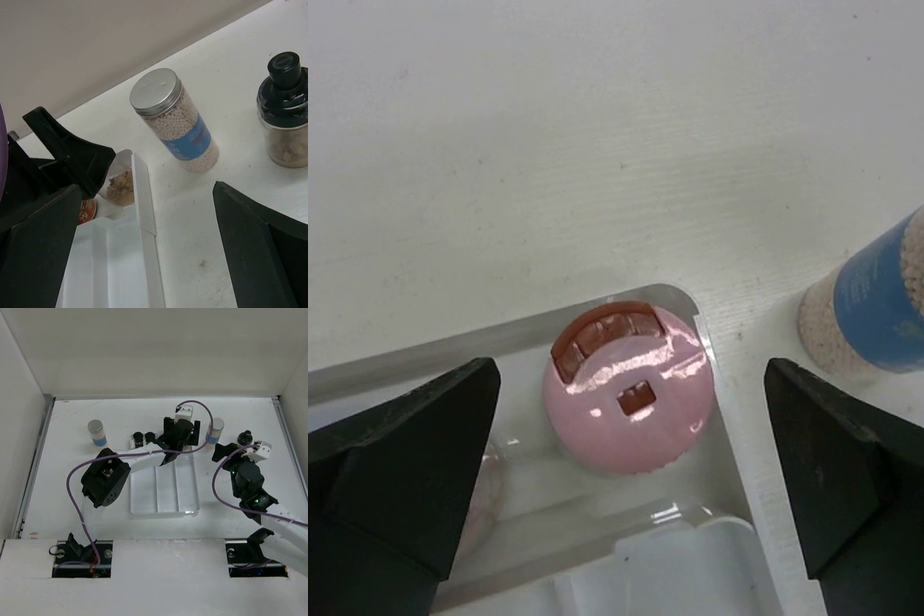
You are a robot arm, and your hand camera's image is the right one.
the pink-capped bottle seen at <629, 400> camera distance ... 134 mm.
